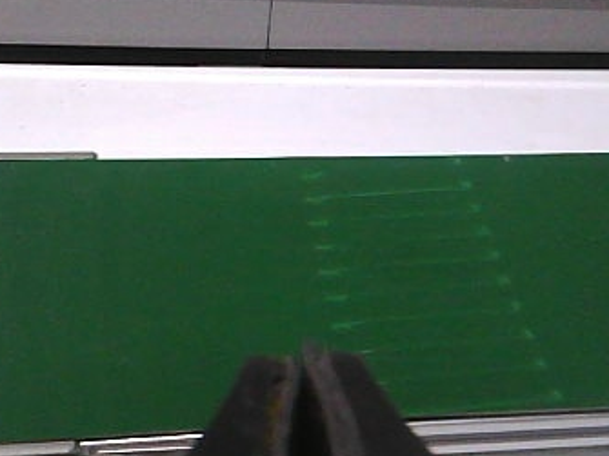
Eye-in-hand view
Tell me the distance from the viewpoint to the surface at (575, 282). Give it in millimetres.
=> About 380 millimetres.
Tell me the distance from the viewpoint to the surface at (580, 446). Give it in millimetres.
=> About 342 millimetres.
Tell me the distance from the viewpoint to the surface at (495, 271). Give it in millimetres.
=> About 381 millimetres.
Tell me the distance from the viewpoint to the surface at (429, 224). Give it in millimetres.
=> About 399 millimetres.
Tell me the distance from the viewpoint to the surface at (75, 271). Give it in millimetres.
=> About 359 millimetres.
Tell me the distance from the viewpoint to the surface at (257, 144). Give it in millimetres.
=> About 539 millimetres.
